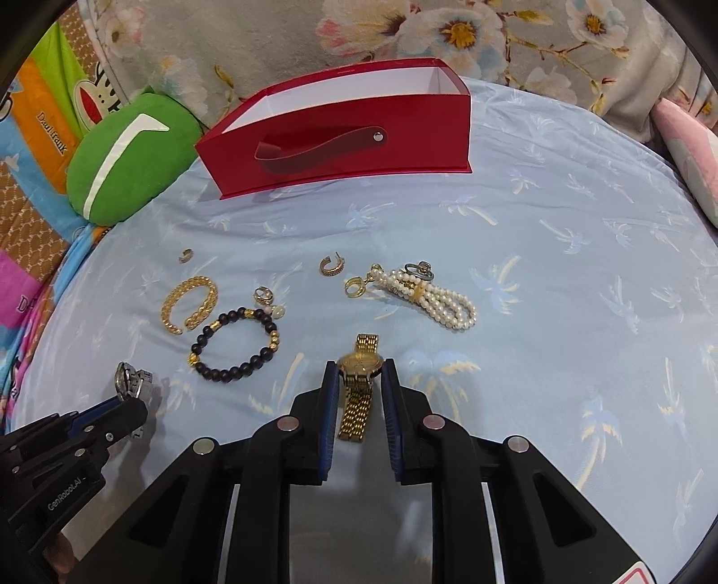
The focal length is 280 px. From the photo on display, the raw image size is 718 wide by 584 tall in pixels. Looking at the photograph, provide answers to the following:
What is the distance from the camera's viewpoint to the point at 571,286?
0.521 ft

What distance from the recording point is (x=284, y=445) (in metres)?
0.068

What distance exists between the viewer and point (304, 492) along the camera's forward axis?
11.3cm

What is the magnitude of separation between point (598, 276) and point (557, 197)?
114 mm

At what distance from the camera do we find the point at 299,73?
0.412 metres

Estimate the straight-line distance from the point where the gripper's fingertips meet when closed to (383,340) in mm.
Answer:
36

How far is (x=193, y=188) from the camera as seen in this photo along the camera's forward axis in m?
0.384

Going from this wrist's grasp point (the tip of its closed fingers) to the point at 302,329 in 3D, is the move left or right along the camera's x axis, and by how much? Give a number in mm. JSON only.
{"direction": "left", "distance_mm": 39}

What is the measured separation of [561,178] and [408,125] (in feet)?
0.647

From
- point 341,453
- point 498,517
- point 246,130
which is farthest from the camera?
point 246,130

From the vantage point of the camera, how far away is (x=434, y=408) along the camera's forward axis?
0.131m

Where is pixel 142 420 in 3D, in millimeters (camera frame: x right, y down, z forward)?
(-137, 74, 123)

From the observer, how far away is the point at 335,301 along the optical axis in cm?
18.5

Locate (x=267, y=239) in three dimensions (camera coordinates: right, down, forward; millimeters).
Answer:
(-85, -57, 240)

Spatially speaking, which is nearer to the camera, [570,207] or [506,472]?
[506,472]

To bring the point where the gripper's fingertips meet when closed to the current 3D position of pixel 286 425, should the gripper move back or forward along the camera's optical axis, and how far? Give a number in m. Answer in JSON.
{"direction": "back", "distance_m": 0.055}

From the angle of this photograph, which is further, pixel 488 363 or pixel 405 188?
pixel 405 188

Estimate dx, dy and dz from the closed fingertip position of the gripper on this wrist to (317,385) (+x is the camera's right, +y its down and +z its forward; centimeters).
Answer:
(-2.5, 1.0, 2.1)

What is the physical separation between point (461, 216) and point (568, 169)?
0.217m

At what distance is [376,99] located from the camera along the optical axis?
213 mm

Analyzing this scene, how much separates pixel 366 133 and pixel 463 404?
0.254m

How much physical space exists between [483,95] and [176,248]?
0.533 m

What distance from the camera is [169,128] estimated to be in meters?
0.413

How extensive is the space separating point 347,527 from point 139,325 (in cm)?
25.0

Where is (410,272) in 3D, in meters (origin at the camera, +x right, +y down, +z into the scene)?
(0.032, -0.019, 0.176)

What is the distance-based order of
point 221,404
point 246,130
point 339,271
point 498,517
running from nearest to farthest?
point 498,517 → point 221,404 → point 339,271 → point 246,130

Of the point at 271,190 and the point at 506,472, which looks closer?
the point at 506,472
